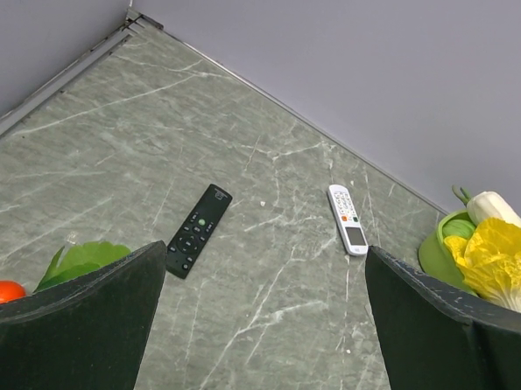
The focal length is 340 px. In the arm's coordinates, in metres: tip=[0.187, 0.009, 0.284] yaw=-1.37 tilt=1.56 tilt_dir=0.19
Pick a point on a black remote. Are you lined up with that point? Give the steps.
Black remote: at (186, 247)
Where the gripper would land if it went straight down: (124, 377)
Offset right in the picture ≈ 0.029 m
Offset up in the picture ≈ 0.151 m
Picture right, in the arm's axes = (cos(yaw), sin(yaw)) = (cos(-1.37), sin(-1.37)) = (0.199, -0.980)
Picture up, in the arm's axes = (-sin(yaw), cos(yaw)) = (0.980, 0.199)
Move = offset right × picture right + offset up × picture up = 0.029 × (0.199, -0.980) + 0.151 × (0.980, 0.199) = (0.154, 0.002) m
Goal = tip + move = (0.187, 0.009) + (0.154, 0.002) = (0.341, 0.011) m
Length of the move = √(0.154² + 0.002²) = 0.154 m
Lined up (within 0.02 m)? 0.154 ≥ 0.02, so no
